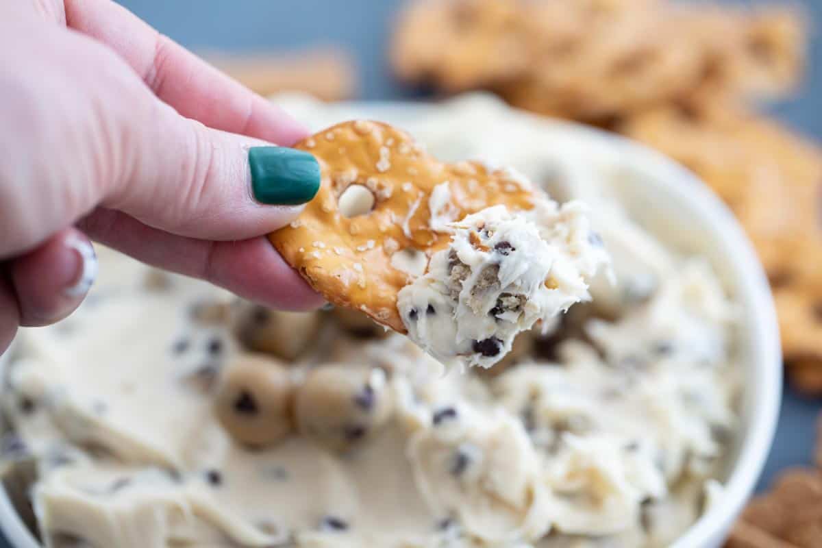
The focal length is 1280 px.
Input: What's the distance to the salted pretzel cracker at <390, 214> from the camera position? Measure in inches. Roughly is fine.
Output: 10 in.
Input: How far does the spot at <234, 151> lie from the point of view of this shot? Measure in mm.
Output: 225 mm.
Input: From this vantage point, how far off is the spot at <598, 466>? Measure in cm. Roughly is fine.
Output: 27 cm.
